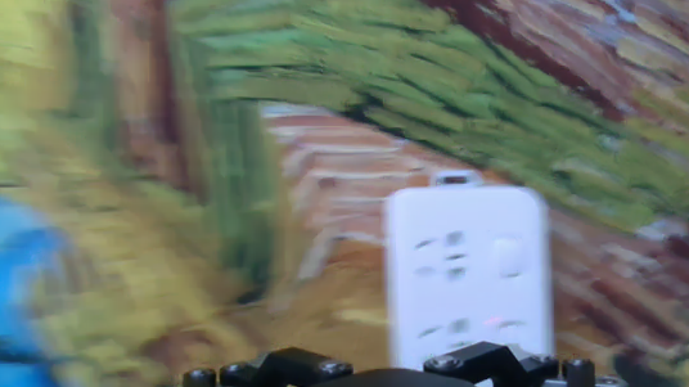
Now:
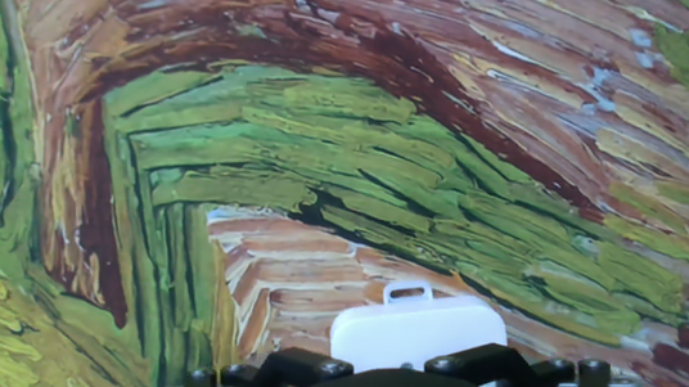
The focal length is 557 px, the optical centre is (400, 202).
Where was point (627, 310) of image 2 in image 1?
[643, 204]
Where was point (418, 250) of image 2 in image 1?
[454, 147]
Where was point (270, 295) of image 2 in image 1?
[322, 182]
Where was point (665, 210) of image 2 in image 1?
[680, 113]
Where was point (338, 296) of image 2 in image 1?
[384, 184]
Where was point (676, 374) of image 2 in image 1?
[688, 262]
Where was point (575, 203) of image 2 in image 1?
[599, 105]
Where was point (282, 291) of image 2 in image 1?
[333, 179]
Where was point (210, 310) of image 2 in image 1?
[267, 194]
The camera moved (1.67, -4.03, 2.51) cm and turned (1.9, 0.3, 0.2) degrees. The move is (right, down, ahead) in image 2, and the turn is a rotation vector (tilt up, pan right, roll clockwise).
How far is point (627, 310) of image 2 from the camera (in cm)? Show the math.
Same point in image 1: (643, 204)
Lens distortion: small
With the camera's turn undone = (643, 204) rotated by (-1.9, -0.3, -0.2) degrees = (640, 222)
Parallax in y = 222 - 310 = -88 px
Pixels from centre = 222 - 202 = 20 px
Depth = (focal length * move down - pixels from centre * move ahead) / parallax = (557 * (-4.03) - 20 * 2.51) / (-88) = (-2244.71 - 50.2) / (-88) = -2294.91 / (-88) = 26.1 cm
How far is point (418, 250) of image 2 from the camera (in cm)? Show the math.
Same point in image 1: (454, 147)
Lens distortion: small
With the camera's turn undone = (454, 147) rotated by (-1.9, -0.3, -0.2) degrees = (451, 165)
Parallax in y = 165 - 250 = -85 px
Pixels from centre = 165 - 202 = -37 px
Depth = (focal length * move down - pixels from centre * move ahead) / parallax = (557 * (-4.03) - (-37) * 2.51) / (-85) = (-2244.71 - (-92.87)) / (-85) = -2151.84 / (-85) = 25.3 cm
